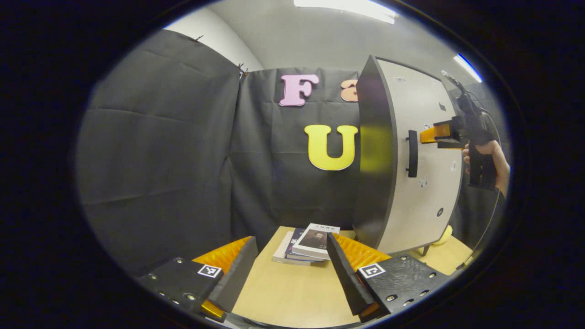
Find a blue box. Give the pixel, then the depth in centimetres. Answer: Can't see any blue box.
From where this photo was taken, how far away is the surface at x=222, y=263? Answer: 8.2 centimetres.
Any cabinet in view? Write 1 for yes and 0 for no. Answer: 1
Which is nearest the camera out of the surface at x=216, y=152 and the surface at x=191, y=116? Answer: The surface at x=191, y=116.
